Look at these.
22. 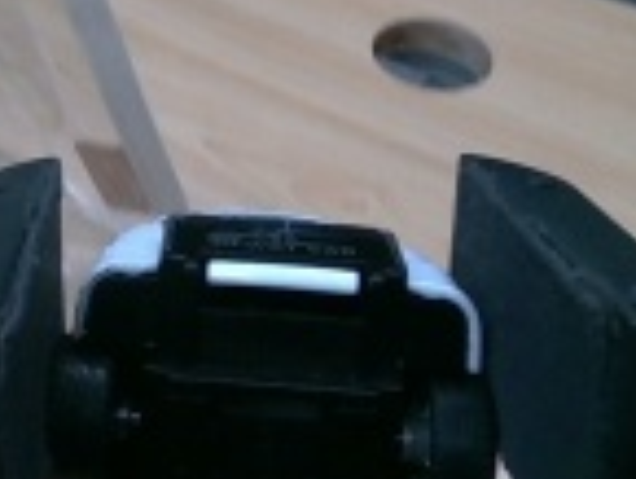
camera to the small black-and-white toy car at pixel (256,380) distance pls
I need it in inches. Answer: 3.4
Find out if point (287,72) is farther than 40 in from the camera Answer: Nope.
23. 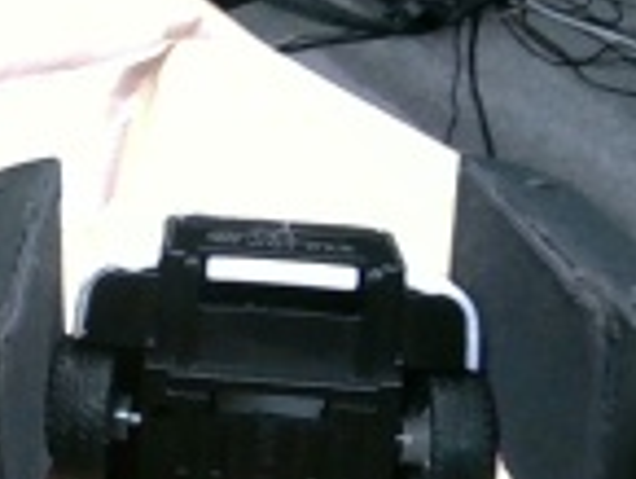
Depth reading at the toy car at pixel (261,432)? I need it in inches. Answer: 3.4
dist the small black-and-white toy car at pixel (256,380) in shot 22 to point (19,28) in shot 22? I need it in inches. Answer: 13.0
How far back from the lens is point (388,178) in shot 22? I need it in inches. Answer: 13.7
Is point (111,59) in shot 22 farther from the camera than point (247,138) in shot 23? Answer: Nope.
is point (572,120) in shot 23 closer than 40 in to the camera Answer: Nope.
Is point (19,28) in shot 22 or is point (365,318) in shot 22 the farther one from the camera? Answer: point (19,28) in shot 22
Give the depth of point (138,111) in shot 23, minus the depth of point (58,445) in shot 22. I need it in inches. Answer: 7.7
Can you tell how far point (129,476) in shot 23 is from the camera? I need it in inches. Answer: 3.5
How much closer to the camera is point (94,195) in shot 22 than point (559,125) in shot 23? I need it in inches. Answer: 51.2
